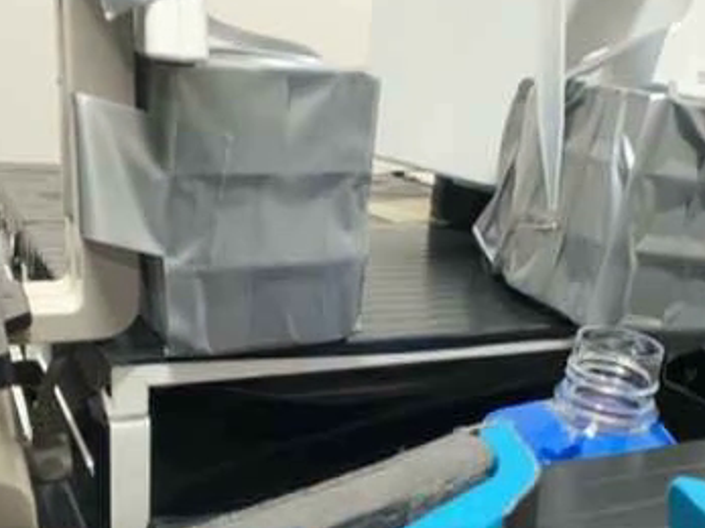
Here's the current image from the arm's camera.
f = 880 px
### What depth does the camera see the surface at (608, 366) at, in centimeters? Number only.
31.9

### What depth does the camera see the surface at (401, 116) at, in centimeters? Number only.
68.2

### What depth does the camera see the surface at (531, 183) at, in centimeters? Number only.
46.5

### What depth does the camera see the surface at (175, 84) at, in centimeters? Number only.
32.5

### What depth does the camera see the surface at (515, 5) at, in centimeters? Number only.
56.8

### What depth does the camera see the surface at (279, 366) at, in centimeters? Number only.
37.0

